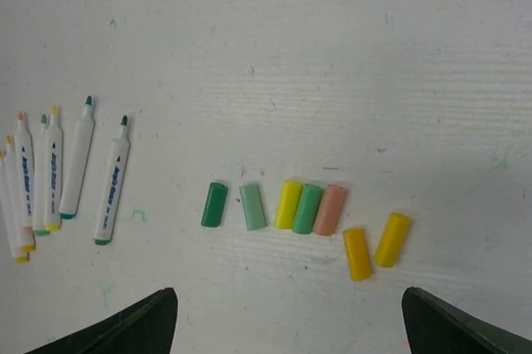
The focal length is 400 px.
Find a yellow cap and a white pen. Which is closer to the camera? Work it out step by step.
Yellow cap: at (397, 228), depth ≈ 22.5 cm
White pen: at (115, 169), depth ≈ 31.6 cm
Compare the depths: 22.5 < 31.6
Answer: yellow cap
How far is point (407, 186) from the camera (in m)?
0.226
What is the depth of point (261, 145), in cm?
26.3
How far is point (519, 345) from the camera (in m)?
0.088
